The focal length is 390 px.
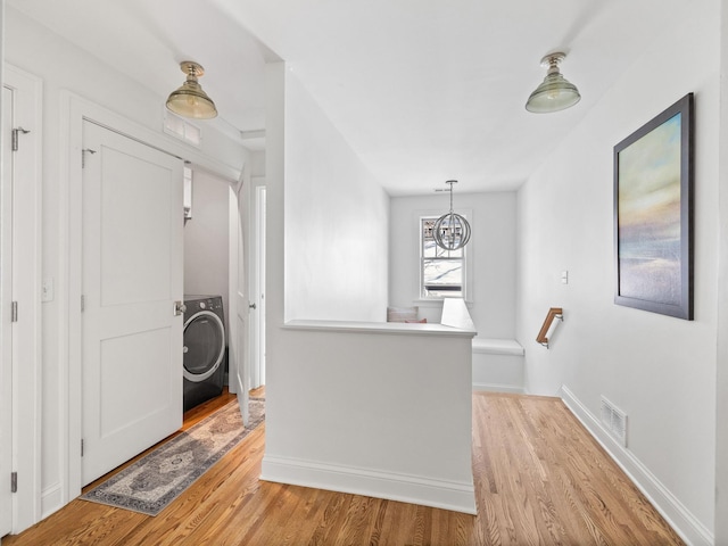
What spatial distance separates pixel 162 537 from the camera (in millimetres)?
1727

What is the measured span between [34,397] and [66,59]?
66.5 inches

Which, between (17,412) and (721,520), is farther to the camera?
(17,412)

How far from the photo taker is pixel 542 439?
2.62 meters

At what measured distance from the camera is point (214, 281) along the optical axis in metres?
4.07

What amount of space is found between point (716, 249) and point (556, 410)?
196 centimetres

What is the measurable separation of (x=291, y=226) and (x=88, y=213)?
110cm

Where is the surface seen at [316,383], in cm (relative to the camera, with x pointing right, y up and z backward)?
(-26, -62, -215)

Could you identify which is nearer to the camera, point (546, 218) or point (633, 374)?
point (633, 374)

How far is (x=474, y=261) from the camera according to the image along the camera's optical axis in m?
5.74

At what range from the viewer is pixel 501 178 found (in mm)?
4781

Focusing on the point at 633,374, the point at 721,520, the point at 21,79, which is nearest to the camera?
the point at 721,520

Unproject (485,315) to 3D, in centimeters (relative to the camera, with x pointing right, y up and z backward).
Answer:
(178, -63, -568)

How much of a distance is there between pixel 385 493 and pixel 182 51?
8.52ft

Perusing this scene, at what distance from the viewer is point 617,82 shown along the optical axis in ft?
7.76

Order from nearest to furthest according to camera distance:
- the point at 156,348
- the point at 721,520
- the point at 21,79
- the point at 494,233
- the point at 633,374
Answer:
1. the point at 721,520
2. the point at 21,79
3. the point at 633,374
4. the point at 156,348
5. the point at 494,233

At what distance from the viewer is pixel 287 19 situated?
6.07ft

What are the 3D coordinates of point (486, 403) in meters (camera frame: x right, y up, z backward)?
(1.03, -1.10, -3.25)

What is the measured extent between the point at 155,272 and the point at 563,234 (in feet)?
10.6

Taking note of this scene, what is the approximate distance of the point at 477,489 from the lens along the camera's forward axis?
2.08 meters

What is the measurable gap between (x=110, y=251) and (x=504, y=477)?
261 centimetres

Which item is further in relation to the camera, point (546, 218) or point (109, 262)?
point (546, 218)

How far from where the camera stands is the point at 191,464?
7.66 ft
